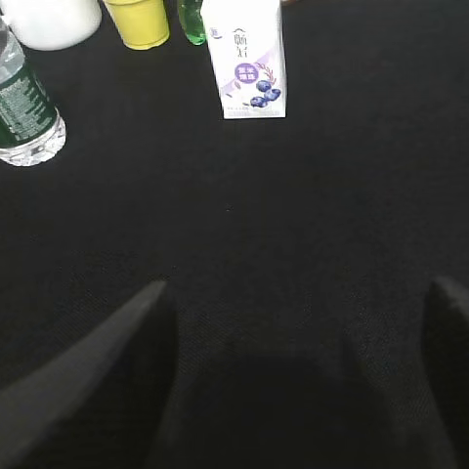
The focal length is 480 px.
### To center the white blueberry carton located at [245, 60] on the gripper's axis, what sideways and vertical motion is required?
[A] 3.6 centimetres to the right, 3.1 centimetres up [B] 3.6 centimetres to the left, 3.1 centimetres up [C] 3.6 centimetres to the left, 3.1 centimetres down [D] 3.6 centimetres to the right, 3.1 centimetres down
[B] 3.6 centimetres to the left, 3.1 centimetres up

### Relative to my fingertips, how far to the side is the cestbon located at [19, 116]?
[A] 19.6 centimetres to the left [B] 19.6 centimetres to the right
[A] 19.6 centimetres to the left

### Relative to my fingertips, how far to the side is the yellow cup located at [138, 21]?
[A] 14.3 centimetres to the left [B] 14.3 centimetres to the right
[A] 14.3 centimetres to the left

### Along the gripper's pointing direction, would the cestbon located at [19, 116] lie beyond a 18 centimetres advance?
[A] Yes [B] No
[A] Yes

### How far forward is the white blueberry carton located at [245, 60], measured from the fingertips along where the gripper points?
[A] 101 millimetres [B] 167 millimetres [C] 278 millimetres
[C] 278 millimetres

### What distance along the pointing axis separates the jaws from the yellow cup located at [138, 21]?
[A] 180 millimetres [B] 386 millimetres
[B] 386 millimetres

